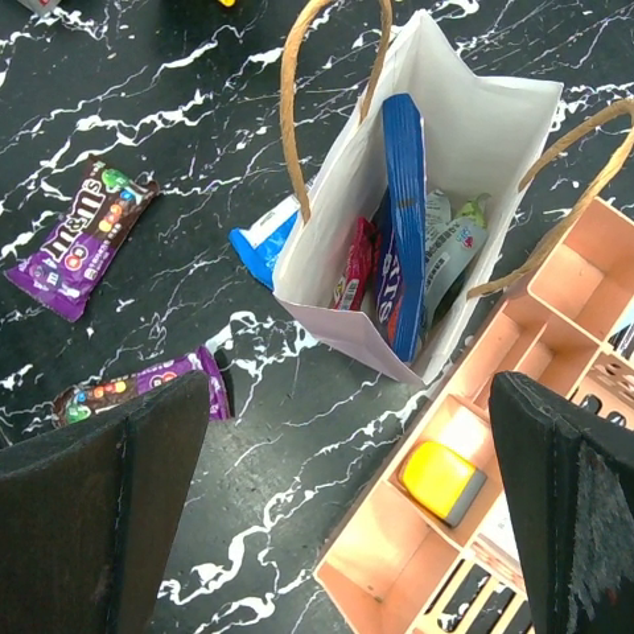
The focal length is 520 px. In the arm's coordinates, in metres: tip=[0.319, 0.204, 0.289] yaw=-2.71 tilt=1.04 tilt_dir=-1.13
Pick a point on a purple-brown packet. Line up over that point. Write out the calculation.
Purple-brown packet: at (62, 274)
Spot straight below the gripper: (358, 398)
Offset right in the picture ≈ -0.231 m
Offset up in the picture ≈ 0.094 m
Picture right, in the arm's axes = (cos(yaw), sin(yaw)) = (cos(-2.71), sin(-2.71)) = (-0.908, -0.418)
Picture up, in the arm's axes = (-sin(yaw), cos(yaw)) = (0.418, -0.908)
Move = offset right · picture right + offset up · picture up = -0.231 · (-0.908, -0.418) + 0.094 · (0.418, -0.908) = (0.249, 0.011) m
Goal = tip + move = (0.319, 0.204) + (0.249, 0.011) = (0.568, 0.215) m
Distance to move = √(0.249² + 0.011²) = 0.249 m
Lined up before the move (within 0.02 m)? 0.249 ≥ 0.02, so no
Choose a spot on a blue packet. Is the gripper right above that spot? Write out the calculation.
Blue packet: at (406, 201)
Spot straight below the gripper: (358, 398)
Offset right in the picture ≈ 0.024 m
Offset up in the picture ≈ 0.093 m
Picture right, in the arm's axes = (cos(yaw), sin(yaw)) = (cos(-2.71), sin(-2.71)) = (-0.908, -0.418)
Picture up, in the arm's axes = (-sin(yaw), cos(yaw)) = (0.418, -0.908)
Move = offset right · picture right + offset up · picture up = 0.024 · (-0.908, -0.418) + 0.093 · (0.418, -0.908) = (0.017, -0.094) m
Goal = tip + move = (0.319, 0.204) + (0.017, -0.094) = (0.336, 0.110) m
Distance to move = √(0.017² + (-0.094)²) = 0.096 m
Lined up (within 0.02 m)? 0.096 ≥ 0.02, so no
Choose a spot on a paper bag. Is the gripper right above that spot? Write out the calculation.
Paper bag: at (488, 124)
Spot straight below the gripper: (358, 398)
Offset right in the picture ≈ 0.068 m
Offset up in the picture ≈ 0.139 m
Picture right, in the arm's axes = (cos(yaw), sin(yaw)) = (cos(-2.71), sin(-2.71)) = (-0.908, -0.418)
Picture up, in the arm's axes = (-sin(yaw), cos(yaw)) = (0.418, -0.908)
Move = offset right · picture right + offset up · picture up = 0.068 · (-0.908, -0.418) + 0.139 · (0.418, -0.908) = (-0.004, -0.155) m
Goal = tip + move = (0.319, 0.204) + (-0.004, -0.155) = (0.315, 0.049) m
Distance to move = √((-0.004)² + (-0.155)²) = 0.155 m
Lined up (within 0.02 m)? 0.155 ≥ 0.02, so no
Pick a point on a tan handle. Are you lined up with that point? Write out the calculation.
Tan handle: at (288, 108)
Spot straight below the gripper: (358, 398)
Offset right in the picture ≈ -0.020 m
Offset up in the picture ≈ 0.085 m
Picture right, in the arm's axes = (cos(yaw), sin(yaw)) = (cos(-2.71), sin(-2.71)) = (-0.908, -0.418)
Picture up, in the arm's axes = (-sin(yaw), cos(yaw)) = (0.418, -0.908)
Move = offset right · picture right + offset up · picture up = -0.020 · (-0.908, -0.418) + 0.085 · (0.418, -0.908) = (0.054, -0.069) m
Goal = tip + move = (0.319, 0.204) + (0.054, -0.069) = (0.373, 0.135) m
Distance to move = √(0.054² + (-0.069)²) = 0.088 m
Lined up (within 0.02 m)? 0.088 ≥ 0.02, so no
